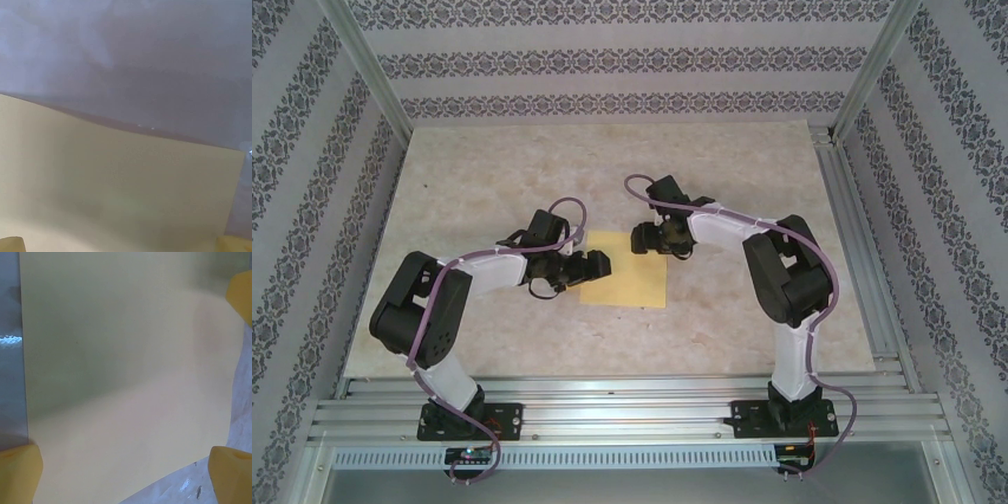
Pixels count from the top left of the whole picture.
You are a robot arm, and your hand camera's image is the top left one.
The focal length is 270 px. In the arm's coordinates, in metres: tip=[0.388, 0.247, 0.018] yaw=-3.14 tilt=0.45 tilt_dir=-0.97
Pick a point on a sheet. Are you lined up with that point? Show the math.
Sheet: pixel (70, 199)
Where the gripper would land: (126, 239)
Gap right in the image ≈ -0.022 m
Gap up in the image ≈ 0.014 m
Image right, in the arm's axes = (cos(yaw), sin(yaw)) = (cos(-3.14), sin(-3.14)) = (-1.000, -0.002)
Image up, in the arm's axes = (-sin(yaw), cos(yaw)) = (0.002, -1.000)
Move = gap right × image right + gap up × image up = -0.022 × (-1.000, -0.002) + 0.014 × (0.002, -1.000) = (0.022, -0.014) m
Goal = tip + move = (0.388, 0.247) + (0.022, -0.014) = (0.410, 0.233) m
Length of the move = √(0.022² + (-0.014)²) = 0.026 m
Lined up (within 0.02 m)? 0.026 ≥ 0.02, so no
